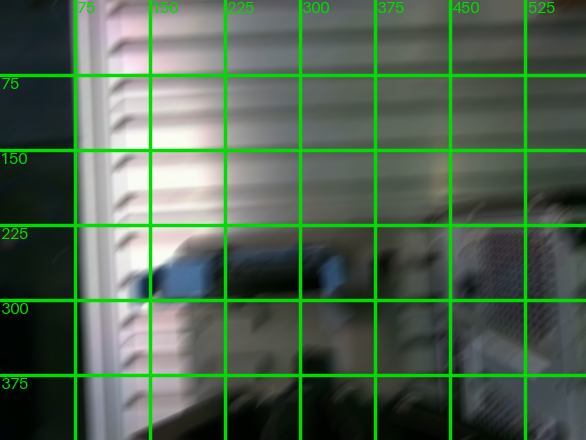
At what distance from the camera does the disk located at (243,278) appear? It's roughly 210 millimeters from the lens.
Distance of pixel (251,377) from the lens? Maybe 343 millimeters.
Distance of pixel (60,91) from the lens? Approximately 1189 millimeters.
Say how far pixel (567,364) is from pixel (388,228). They're about 194 millimeters apart.
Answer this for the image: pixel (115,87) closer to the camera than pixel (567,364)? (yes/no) no
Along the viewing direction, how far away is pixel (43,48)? 1196 millimeters or so.
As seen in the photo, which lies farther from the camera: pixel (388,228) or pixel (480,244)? Looks like pixel (388,228).
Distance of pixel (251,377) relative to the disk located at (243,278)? 176 millimeters
